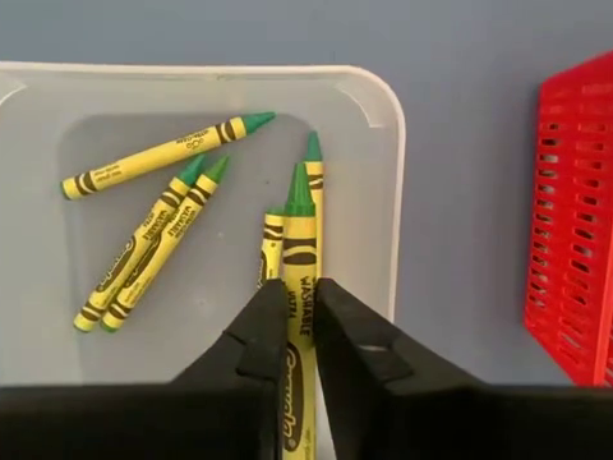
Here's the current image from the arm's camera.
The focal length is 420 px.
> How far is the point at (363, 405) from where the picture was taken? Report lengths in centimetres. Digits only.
7.2
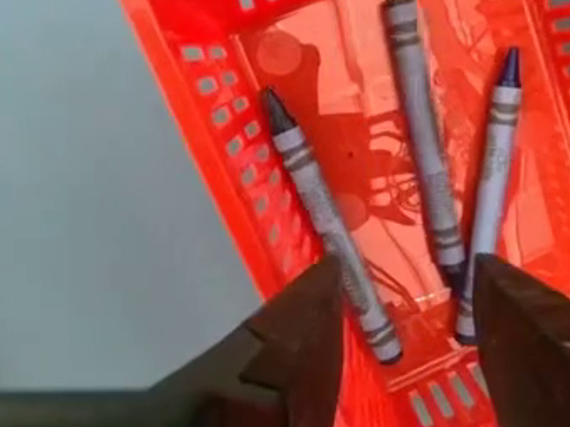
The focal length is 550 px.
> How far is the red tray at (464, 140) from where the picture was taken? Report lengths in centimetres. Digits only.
16.1
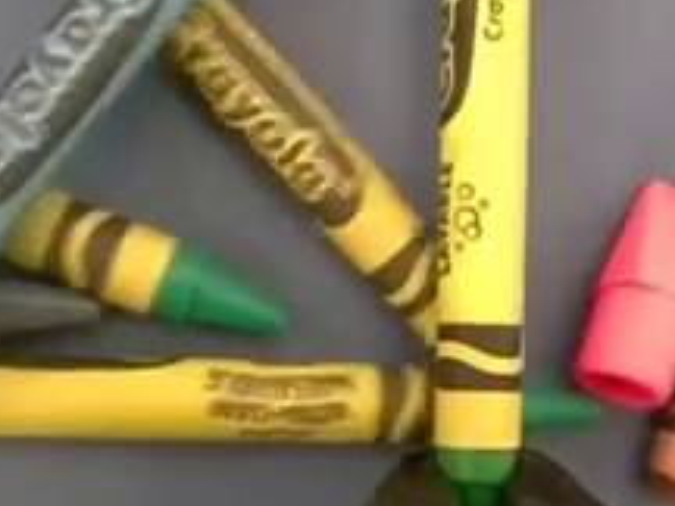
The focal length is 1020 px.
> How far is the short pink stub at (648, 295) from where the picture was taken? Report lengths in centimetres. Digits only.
10.6
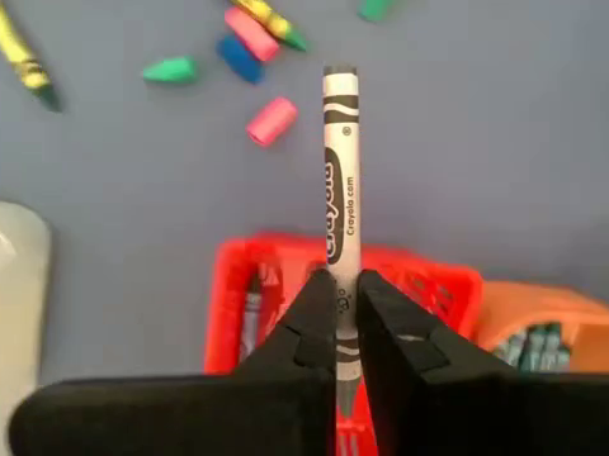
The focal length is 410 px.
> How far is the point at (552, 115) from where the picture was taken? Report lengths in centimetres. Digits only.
21.4
